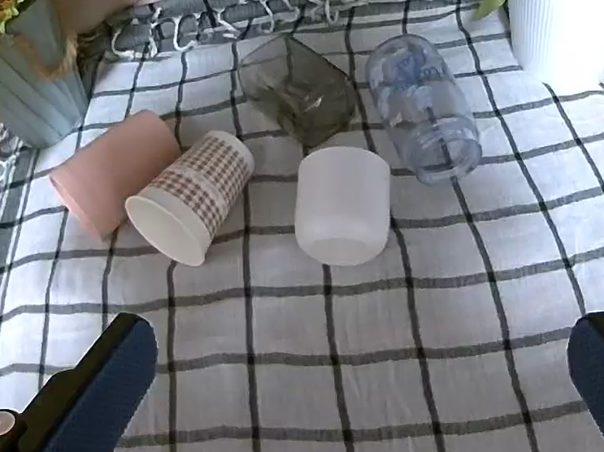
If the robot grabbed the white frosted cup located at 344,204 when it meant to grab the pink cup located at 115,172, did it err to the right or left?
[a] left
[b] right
b
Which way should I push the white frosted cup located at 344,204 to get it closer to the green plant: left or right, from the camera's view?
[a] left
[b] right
b
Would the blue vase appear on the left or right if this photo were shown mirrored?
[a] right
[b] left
a
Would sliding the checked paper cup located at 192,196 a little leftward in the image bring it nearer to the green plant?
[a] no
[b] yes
a
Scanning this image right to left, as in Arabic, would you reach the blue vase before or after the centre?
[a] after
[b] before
a
